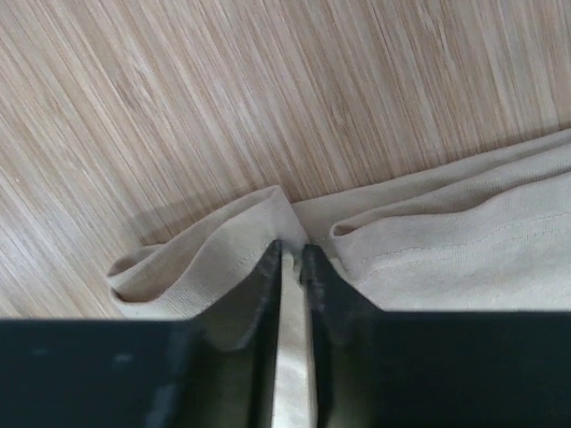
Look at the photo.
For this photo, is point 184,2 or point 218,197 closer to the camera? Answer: Point 184,2
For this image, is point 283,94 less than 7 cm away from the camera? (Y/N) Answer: N
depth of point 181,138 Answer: 14.3 cm
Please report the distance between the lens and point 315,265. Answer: 12.5 cm
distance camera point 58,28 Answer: 13.3 cm
